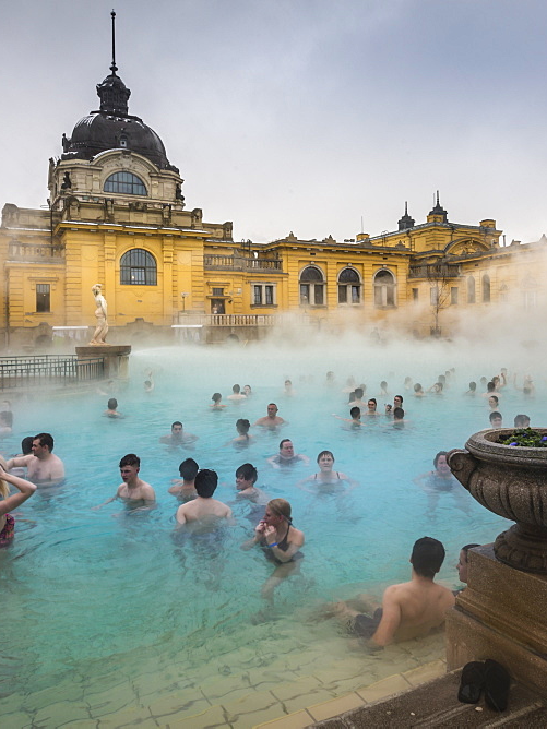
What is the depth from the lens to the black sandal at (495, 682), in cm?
248.6
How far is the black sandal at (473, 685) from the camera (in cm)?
253.1
